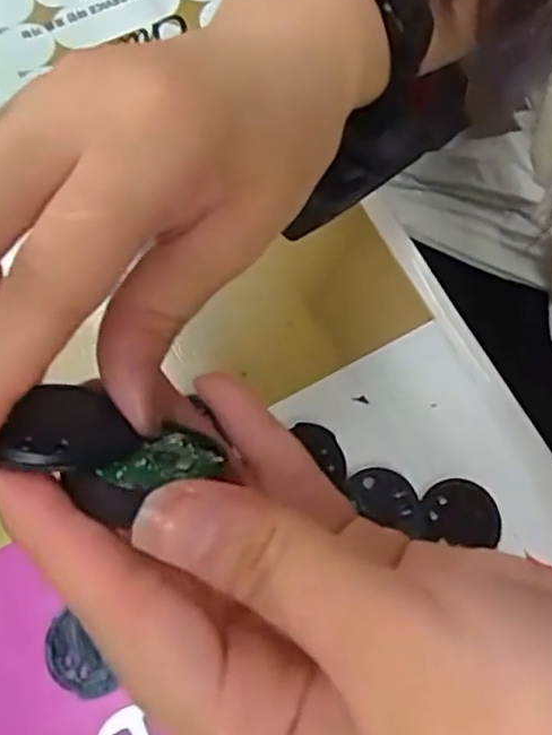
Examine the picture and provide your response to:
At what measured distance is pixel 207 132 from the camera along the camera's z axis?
13.1 cm

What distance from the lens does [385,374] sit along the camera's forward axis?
11.12 inches

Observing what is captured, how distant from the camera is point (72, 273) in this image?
0.126 meters

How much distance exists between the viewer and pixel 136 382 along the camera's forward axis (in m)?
0.148

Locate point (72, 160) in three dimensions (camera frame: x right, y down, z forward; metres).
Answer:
(-0.037, -0.039, 0.130)

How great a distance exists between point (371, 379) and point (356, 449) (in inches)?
1.10

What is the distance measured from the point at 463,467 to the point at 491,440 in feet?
0.050

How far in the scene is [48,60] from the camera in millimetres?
327

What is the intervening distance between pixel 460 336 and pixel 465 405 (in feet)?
0.091

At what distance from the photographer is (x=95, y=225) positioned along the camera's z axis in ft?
0.413

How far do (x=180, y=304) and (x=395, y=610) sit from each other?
0.239ft

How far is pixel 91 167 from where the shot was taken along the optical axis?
0.424ft

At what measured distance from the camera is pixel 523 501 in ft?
0.875

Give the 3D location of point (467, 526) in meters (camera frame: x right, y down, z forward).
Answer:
(0.070, 0.055, 0.265)

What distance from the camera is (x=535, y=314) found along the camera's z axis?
0.330m

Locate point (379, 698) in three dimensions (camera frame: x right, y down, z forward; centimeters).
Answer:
(1.6, 4.9, 11.6)
